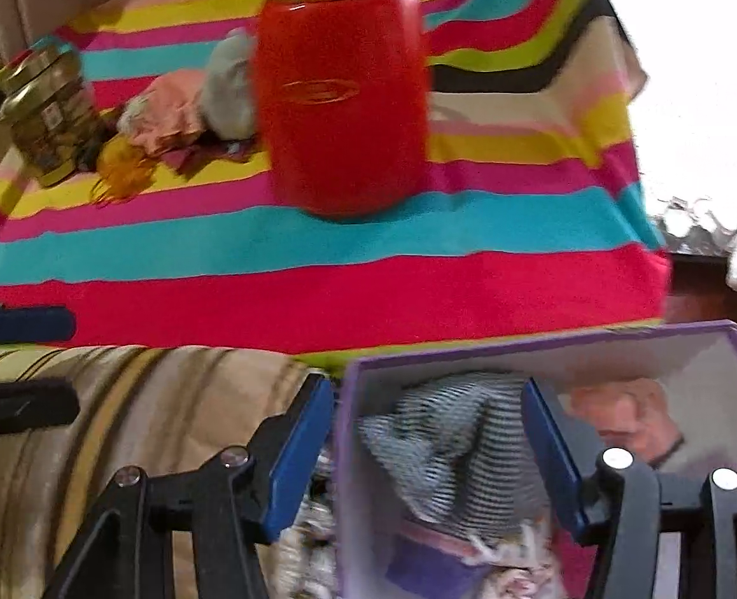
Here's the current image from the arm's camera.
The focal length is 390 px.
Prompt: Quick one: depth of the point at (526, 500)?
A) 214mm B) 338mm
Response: A) 214mm

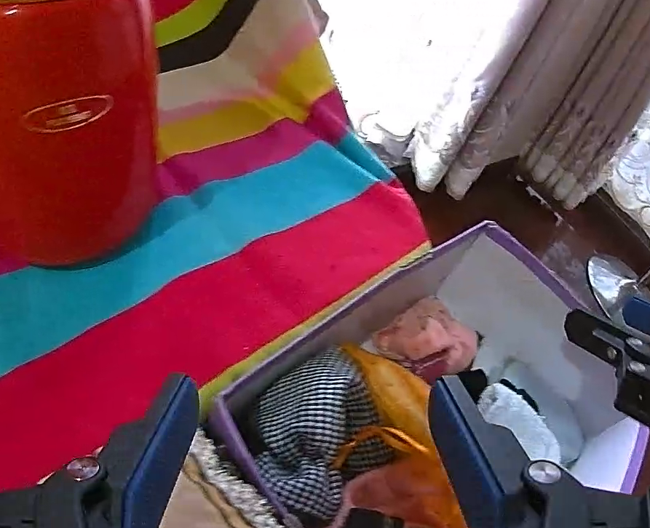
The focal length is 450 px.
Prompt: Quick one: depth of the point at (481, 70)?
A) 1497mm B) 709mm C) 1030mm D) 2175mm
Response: C) 1030mm

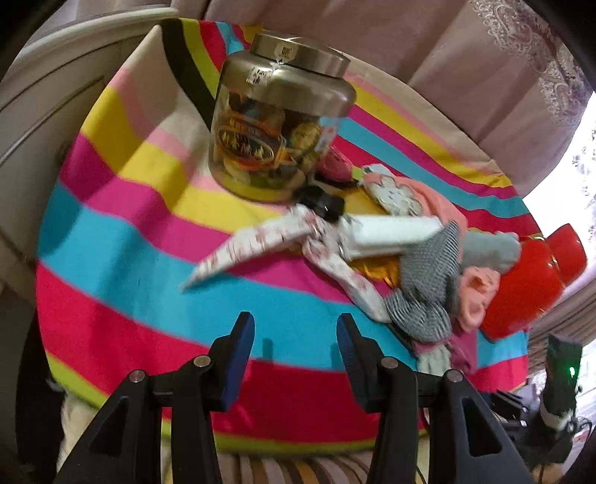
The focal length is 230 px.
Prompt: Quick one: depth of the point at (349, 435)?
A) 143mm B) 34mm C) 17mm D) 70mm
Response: A) 143mm

